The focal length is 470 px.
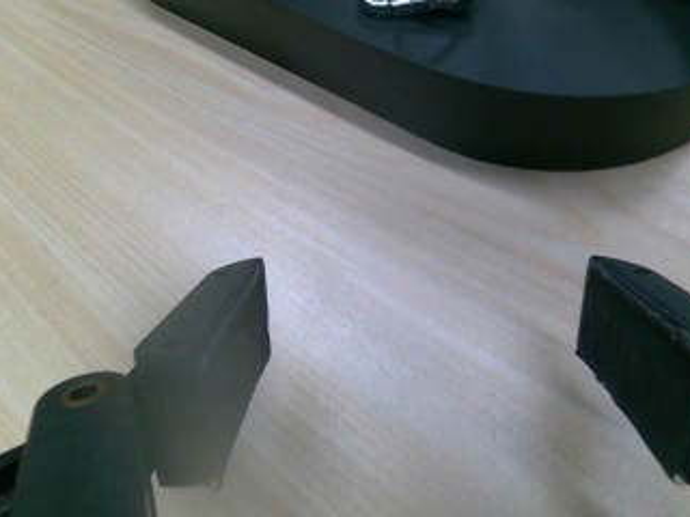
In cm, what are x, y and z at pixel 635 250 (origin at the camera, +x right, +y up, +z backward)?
(8.1, 0.2, -12.4)

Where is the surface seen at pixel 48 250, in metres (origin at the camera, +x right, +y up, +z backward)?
(-0.092, 0.002, -0.154)

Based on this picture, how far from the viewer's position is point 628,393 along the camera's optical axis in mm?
77

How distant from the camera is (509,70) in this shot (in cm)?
16.4

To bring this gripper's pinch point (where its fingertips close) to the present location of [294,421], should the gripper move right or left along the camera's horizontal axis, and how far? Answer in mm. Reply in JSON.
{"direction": "left", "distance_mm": 30}

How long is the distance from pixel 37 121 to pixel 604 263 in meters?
0.201

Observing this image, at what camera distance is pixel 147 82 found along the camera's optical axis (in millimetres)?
189

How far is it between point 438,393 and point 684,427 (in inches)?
2.23

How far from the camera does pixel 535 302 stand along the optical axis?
0.121 metres

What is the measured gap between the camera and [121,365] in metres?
0.130

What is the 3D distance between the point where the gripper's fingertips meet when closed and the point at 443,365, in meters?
0.022

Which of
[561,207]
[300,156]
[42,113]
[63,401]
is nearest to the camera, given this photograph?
[63,401]

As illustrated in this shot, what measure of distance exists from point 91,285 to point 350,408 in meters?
0.087

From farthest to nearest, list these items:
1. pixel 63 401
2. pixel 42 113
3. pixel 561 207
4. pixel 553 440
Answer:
pixel 42 113 → pixel 561 207 → pixel 553 440 → pixel 63 401

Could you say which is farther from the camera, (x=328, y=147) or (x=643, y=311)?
(x=328, y=147)

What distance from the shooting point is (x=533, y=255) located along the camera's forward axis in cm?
12.8

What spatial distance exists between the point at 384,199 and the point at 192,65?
10.4 cm

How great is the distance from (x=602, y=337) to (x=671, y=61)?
129 mm

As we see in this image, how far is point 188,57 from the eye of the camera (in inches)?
7.64

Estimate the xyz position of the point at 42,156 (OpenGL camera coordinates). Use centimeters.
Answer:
(-10.8, 3.7, -17.6)

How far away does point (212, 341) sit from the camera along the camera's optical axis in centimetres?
7.1

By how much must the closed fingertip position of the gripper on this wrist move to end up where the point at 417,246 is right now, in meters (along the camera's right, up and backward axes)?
(0.003, 0.010, -0.023)

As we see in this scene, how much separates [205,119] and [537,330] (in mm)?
134

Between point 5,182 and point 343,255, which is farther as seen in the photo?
point 5,182

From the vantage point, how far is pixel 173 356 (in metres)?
0.067

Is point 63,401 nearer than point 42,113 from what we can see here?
Yes

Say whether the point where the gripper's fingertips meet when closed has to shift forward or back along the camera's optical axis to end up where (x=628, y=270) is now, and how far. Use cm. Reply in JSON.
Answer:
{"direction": "back", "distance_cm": 3.0}
